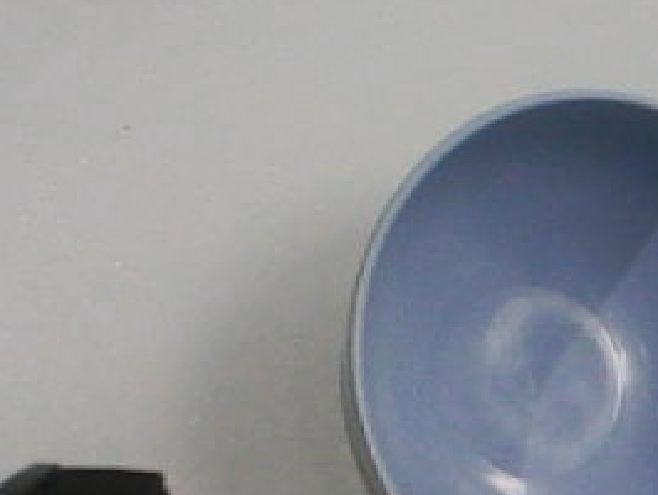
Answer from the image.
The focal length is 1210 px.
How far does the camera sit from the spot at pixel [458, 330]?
32.8 cm or so.
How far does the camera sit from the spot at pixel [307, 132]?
37.9 cm or so.
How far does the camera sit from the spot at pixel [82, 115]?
38.2 cm or so.
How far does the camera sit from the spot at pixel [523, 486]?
32.2 cm or so.
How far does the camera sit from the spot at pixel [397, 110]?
38.1 cm or so.
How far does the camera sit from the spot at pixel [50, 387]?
35.6 cm or so.
